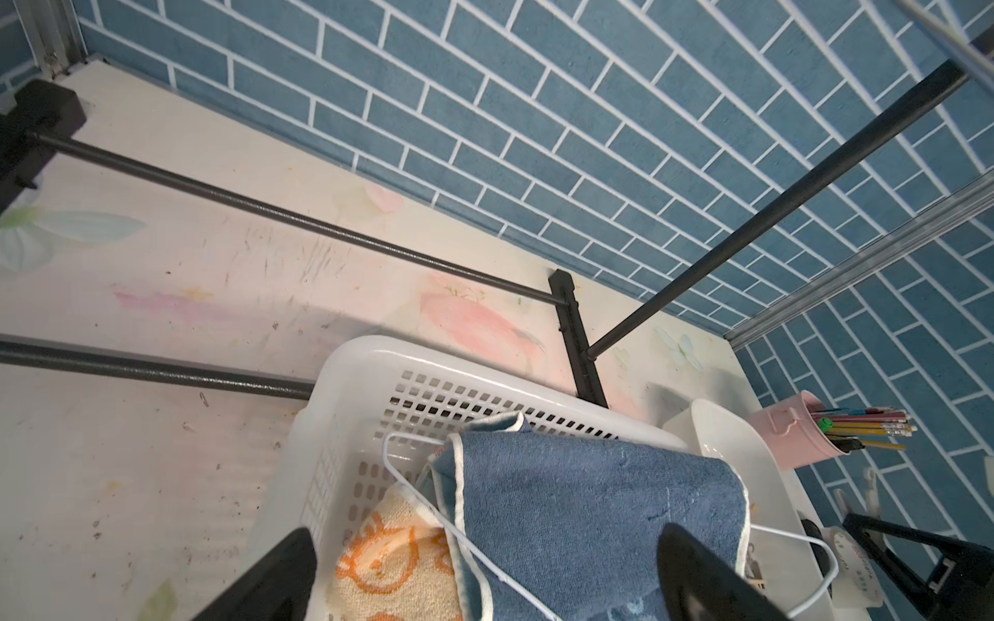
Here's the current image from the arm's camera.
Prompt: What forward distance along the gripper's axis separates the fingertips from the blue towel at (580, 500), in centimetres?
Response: 11.5 centimetres

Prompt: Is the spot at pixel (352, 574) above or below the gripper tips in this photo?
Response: below

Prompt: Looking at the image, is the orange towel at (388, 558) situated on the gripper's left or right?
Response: left

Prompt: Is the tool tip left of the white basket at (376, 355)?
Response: nope

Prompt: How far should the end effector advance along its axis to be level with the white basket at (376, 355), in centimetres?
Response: 13.4 centimetres

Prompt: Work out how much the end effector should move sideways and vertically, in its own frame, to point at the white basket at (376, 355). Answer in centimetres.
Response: left: 7.2 centimetres and down: 2.7 centimetres

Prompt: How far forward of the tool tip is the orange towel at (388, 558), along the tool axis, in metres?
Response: 0.069 metres

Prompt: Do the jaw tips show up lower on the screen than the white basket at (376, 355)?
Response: yep

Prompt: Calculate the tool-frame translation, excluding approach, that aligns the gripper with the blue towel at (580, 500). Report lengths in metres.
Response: right: 0.069 metres and down: 0.132 metres

